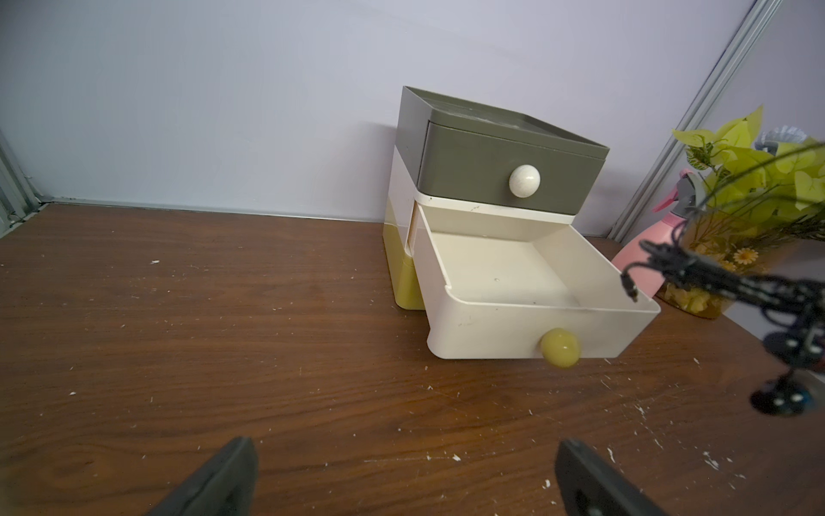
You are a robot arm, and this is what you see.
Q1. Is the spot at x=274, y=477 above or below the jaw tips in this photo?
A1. below

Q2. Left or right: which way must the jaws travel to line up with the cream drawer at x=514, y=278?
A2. right

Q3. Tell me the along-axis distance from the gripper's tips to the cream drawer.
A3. 24.0 centimetres

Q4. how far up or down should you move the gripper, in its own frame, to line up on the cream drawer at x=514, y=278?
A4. down: 6.3 centimetres

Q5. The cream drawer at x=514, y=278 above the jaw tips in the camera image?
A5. yes

